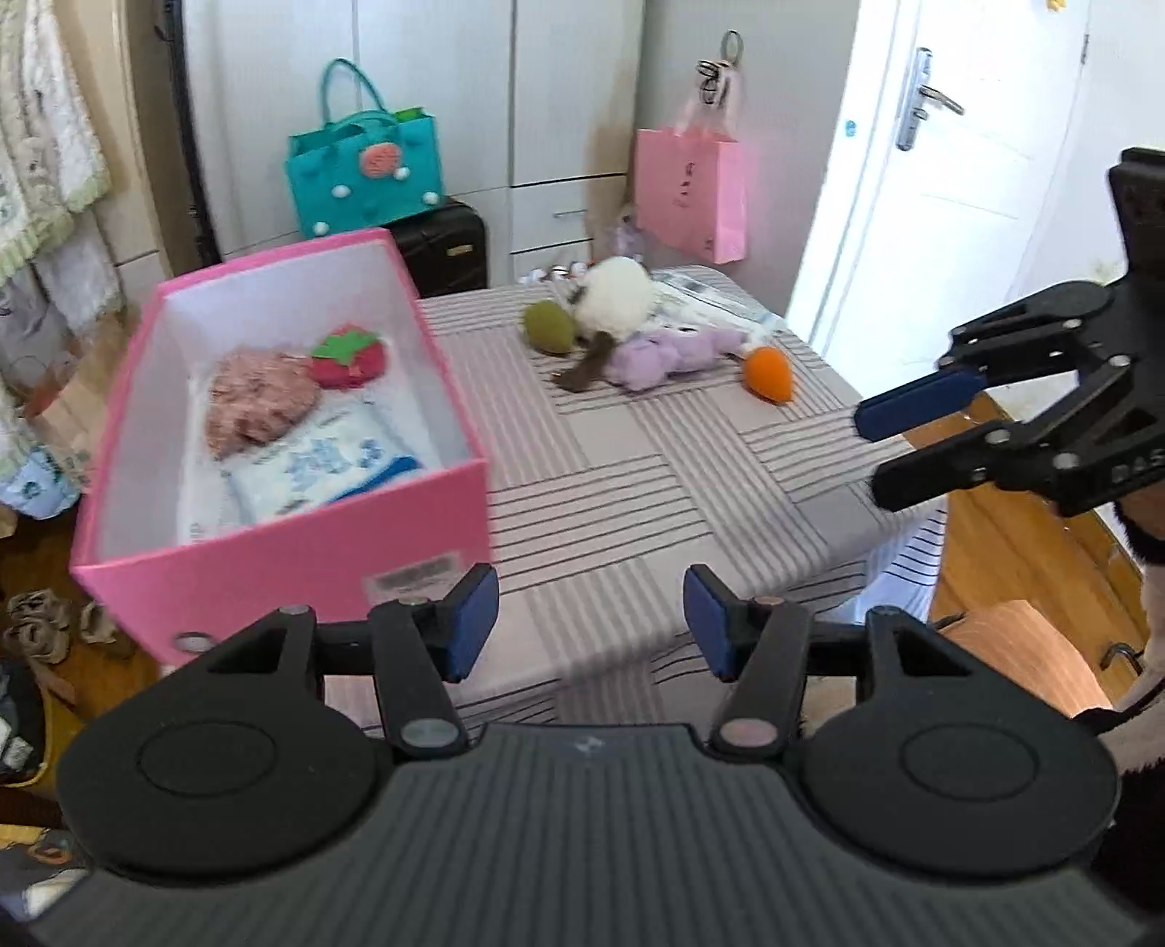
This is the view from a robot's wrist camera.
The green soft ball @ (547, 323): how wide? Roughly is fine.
5 cm

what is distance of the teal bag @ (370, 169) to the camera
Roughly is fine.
85 cm

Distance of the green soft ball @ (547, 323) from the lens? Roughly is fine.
46 cm

